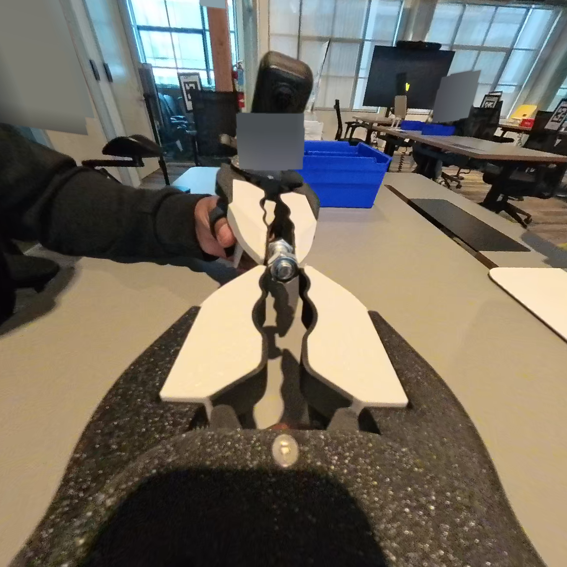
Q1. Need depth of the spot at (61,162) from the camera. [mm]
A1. 302 mm.

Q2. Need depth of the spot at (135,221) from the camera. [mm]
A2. 299 mm.

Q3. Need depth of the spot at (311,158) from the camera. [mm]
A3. 449 mm.

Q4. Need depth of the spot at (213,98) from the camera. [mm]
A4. 2227 mm.

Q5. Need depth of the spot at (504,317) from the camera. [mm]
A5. 266 mm.

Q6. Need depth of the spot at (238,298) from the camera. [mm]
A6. 97 mm.

